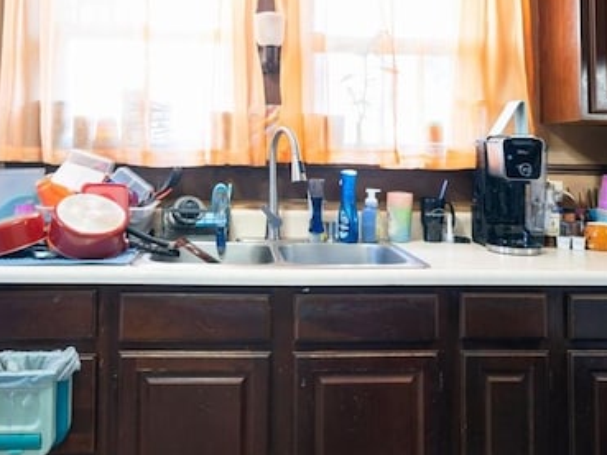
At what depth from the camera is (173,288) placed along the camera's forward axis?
1.41 m

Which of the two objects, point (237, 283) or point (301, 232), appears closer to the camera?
point (237, 283)

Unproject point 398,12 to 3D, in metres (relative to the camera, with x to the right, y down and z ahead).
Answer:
(0.34, -0.77, 2.01)

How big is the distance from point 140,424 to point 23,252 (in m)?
0.56

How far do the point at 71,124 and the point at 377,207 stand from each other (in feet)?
3.67

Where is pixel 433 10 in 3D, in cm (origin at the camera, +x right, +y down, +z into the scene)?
(47, -78, 204)

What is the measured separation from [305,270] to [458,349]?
0.45 metres

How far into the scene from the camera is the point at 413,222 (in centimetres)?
213

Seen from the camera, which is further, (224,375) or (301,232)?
(301,232)

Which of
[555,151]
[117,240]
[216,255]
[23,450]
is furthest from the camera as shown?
[555,151]

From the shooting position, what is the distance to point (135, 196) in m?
1.85

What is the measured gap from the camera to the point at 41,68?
1873 millimetres

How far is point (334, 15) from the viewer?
1986 millimetres

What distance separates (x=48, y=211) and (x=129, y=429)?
68cm

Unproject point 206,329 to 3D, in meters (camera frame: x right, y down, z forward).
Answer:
(-0.25, 0.26, 1.42)

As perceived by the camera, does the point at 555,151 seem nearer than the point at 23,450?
No

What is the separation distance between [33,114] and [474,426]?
67.0 inches

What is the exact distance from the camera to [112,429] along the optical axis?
1.40 meters

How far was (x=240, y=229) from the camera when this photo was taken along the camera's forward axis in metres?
2.02

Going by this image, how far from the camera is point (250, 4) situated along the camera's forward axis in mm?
1964

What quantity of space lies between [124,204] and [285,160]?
2.04 feet

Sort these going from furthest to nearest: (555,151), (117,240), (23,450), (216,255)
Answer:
(555,151) → (216,255) → (117,240) → (23,450)

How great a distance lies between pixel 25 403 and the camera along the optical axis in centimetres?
128
